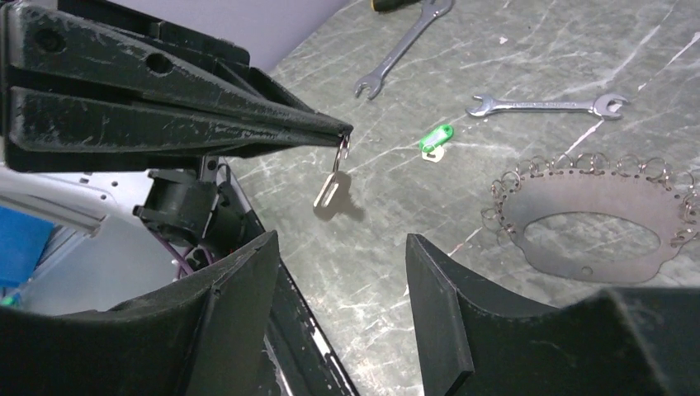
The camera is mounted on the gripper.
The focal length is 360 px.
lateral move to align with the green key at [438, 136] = right: 112 mm
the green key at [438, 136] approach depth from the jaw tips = 279 mm
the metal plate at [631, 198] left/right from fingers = right: 277 mm
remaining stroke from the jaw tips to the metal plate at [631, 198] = 144 mm
